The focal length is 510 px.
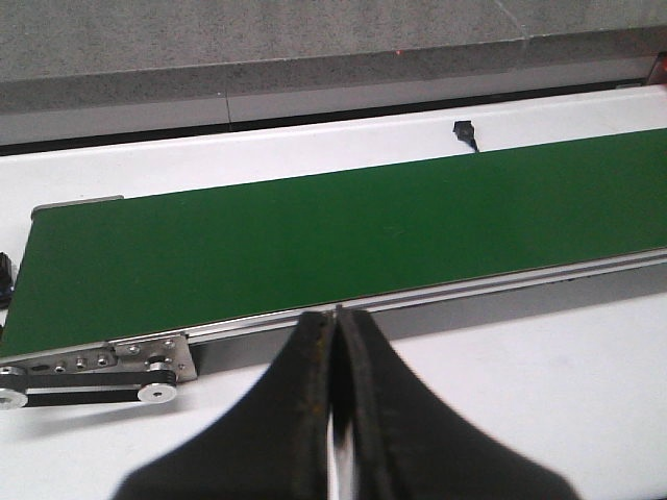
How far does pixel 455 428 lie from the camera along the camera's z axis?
7.1 centimetres

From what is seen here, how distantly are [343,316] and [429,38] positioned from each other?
22.66 inches

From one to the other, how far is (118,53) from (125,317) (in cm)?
34.8

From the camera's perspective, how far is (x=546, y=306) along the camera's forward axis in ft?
1.551

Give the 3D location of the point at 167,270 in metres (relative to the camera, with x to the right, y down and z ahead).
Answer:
(-0.133, 0.034, 0.409)

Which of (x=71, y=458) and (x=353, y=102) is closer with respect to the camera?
(x=71, y=458)

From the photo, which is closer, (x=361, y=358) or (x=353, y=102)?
(x=361, y=358)

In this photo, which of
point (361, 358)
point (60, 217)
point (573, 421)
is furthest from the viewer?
point (60, 217)

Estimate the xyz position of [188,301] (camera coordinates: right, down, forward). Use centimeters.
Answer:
(-11.1, 5.7, 38.9)

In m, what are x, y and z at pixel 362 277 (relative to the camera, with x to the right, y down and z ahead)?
(0.022, 0.040, 0.407)

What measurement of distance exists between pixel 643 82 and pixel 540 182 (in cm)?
38.5

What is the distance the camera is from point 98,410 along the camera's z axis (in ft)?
1.314

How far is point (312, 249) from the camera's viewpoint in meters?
0.427

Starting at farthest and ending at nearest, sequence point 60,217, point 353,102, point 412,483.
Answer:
point 353,102
point 60,217
point 412,483

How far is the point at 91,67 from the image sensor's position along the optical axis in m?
0.566

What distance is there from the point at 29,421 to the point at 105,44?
1.373ft

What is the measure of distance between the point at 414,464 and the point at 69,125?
2.129 ft

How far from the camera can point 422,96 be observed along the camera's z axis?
2.199 ft

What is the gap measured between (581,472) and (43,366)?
1.280 feet

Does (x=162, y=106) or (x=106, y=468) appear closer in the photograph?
(x=106, y=468)

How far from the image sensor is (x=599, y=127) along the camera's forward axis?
66.0cm

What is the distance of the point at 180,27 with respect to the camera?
0.633 m

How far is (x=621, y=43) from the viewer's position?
0.658 meters
